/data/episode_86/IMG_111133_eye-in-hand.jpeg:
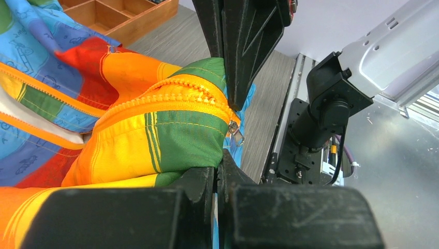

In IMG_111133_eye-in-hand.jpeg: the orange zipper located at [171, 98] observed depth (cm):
11.5
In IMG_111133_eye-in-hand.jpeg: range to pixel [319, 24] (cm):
55.0
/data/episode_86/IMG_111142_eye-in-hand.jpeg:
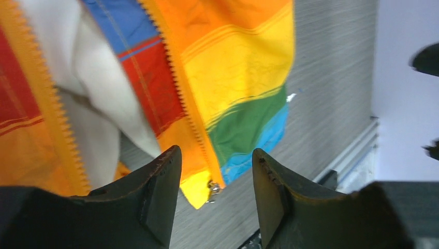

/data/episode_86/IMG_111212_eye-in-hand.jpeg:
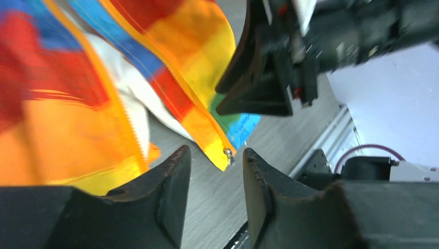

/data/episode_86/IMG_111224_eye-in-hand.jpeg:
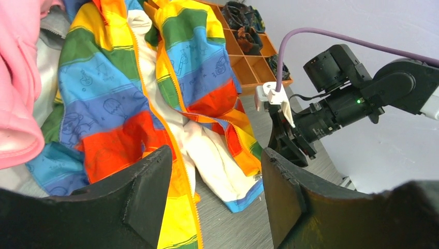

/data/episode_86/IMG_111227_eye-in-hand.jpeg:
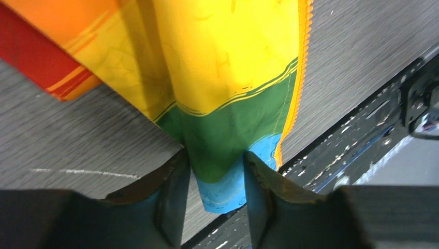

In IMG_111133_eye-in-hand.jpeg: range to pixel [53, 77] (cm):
24.9
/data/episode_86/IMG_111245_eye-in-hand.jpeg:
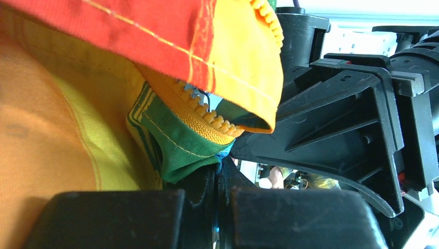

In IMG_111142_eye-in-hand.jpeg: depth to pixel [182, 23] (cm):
13.5
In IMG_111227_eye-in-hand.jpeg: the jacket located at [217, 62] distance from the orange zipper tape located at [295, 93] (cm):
6.6
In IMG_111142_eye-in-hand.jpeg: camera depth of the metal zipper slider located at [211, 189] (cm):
22.0
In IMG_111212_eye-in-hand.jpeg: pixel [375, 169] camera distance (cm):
31.8
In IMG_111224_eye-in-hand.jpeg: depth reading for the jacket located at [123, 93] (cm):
31.4
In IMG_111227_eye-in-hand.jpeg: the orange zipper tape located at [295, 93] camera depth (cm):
13.6
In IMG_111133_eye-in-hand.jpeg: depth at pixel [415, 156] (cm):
46.6
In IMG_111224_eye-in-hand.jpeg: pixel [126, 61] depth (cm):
34.5
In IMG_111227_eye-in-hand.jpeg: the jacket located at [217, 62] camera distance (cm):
9.0
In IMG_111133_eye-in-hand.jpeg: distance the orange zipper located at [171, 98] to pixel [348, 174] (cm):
37.9
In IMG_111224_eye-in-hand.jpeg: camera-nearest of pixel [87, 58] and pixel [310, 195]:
pixel [310, 195]
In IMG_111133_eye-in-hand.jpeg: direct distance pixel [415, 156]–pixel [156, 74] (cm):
55.1
